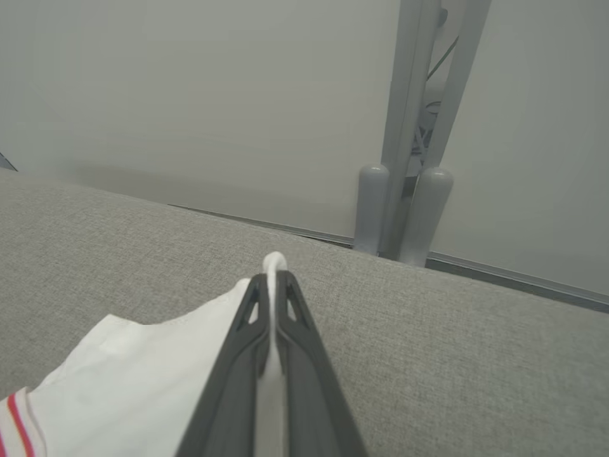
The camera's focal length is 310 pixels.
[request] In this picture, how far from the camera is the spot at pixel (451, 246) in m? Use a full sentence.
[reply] The camera's distance to the spot at pixel (451, 246) comes out to 0.472 m.
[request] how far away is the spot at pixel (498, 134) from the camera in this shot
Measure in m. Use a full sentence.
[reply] Along the camera's viewing axis, the spot at pixel (498, 134) is 0.352 m out.
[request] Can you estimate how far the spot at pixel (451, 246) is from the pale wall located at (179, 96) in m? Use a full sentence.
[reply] Taking depth into account, the pale wall located at (179, 96) and the spot at pixel (451, 246) are 0.444 m apart.
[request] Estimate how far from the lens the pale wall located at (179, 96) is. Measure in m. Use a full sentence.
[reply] The distance between the lens and the pale wall located at (179, 96) is 0.443 m.
